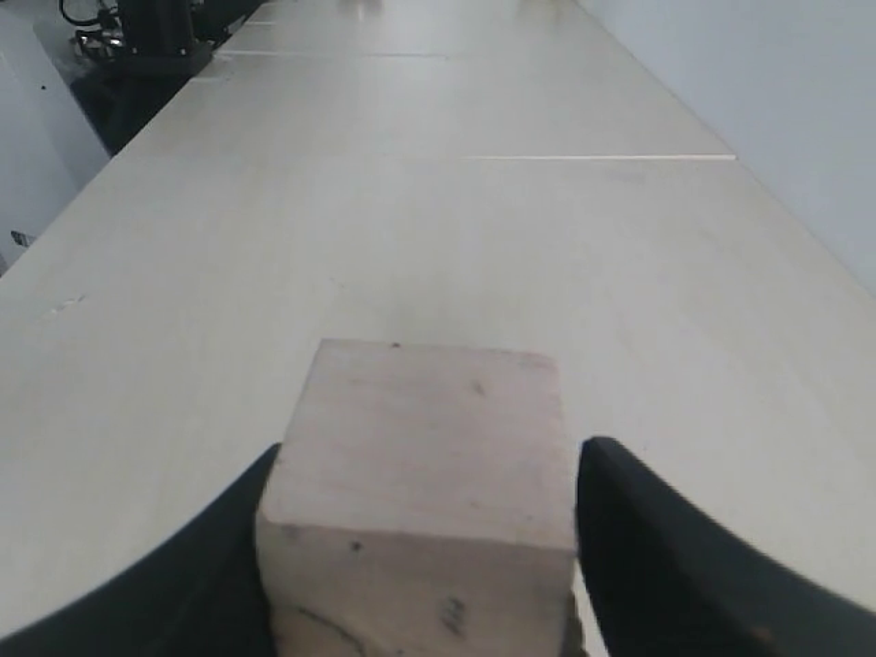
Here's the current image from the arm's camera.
how far is the large cube away from the gripper tips
3.6 cm.
